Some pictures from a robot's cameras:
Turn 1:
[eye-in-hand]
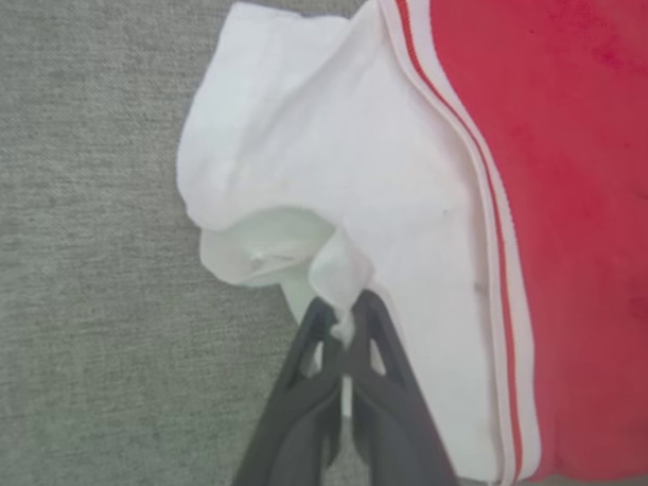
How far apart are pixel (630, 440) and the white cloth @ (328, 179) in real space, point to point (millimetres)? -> 134
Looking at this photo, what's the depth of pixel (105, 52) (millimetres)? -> 150
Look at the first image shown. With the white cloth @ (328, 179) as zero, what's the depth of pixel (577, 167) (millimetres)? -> 24
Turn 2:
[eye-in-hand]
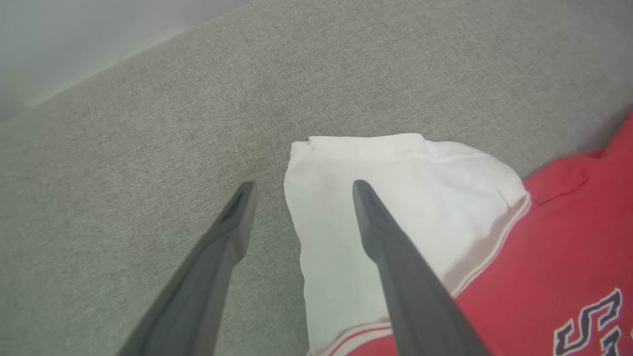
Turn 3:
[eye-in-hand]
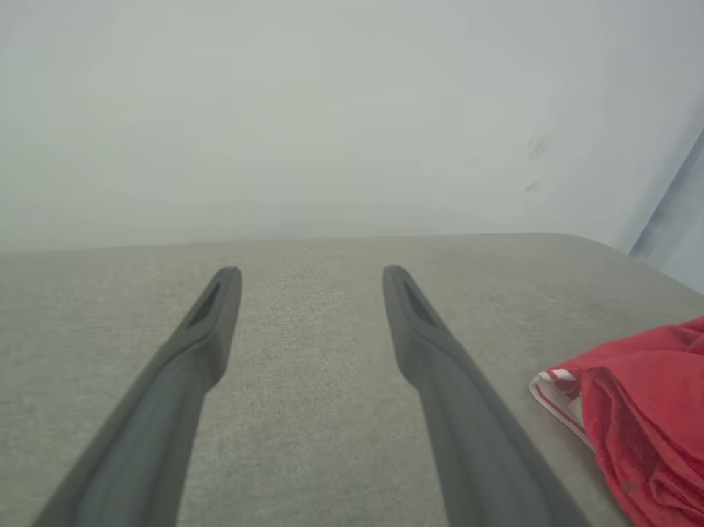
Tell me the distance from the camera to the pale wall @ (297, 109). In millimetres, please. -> 536
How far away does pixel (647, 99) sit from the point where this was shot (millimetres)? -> 802
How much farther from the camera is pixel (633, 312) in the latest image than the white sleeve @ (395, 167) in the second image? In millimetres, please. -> 235
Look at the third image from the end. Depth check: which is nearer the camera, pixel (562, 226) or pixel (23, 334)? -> pixel (23, 334)
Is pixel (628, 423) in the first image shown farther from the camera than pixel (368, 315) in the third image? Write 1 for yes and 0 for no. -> 0
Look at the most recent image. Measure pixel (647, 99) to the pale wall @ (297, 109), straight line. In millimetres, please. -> 792
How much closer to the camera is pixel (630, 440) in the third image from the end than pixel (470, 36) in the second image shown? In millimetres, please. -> 30
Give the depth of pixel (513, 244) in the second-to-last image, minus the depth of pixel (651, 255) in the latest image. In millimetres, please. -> -888
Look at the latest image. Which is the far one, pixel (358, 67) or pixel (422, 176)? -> pixel (422, 176)
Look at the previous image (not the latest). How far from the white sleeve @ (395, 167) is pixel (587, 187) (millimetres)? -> 145
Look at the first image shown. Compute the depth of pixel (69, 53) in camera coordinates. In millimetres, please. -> 147
